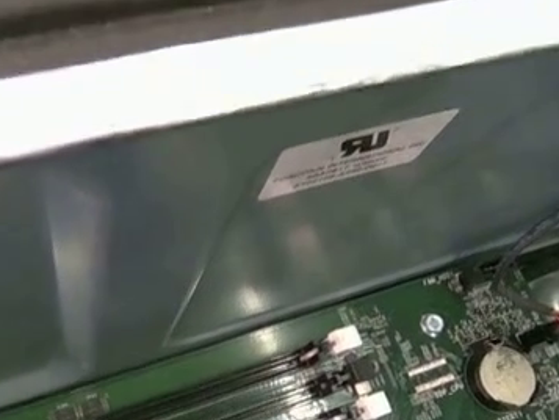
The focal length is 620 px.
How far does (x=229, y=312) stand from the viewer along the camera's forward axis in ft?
0.55

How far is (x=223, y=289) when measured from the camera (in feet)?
0.47

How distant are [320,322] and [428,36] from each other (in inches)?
6.15

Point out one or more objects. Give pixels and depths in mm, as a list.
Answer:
- grey case wall [88,262]: 96 mm

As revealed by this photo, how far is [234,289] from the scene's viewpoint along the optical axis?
14.6cm

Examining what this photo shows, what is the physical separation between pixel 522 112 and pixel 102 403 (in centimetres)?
13.3

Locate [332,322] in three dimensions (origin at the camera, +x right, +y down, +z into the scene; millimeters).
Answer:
(17, 37, 206)

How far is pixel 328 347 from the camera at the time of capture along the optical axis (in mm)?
188

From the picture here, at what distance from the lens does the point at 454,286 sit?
227 millimetres

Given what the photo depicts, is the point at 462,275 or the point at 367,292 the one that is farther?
the point at 462,275

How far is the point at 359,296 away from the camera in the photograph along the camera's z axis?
20.7 cm

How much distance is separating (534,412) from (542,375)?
14 millimetres

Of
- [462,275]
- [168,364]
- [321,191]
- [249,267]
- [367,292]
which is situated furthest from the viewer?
[462,275]

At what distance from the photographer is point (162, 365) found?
0.18 m

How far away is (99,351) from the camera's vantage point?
15.1 centimetres

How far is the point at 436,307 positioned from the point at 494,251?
0.099 ft

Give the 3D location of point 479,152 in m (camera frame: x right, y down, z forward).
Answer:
(0.037, -0.011, 0.124)

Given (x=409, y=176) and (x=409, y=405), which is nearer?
(x=409, y=176)
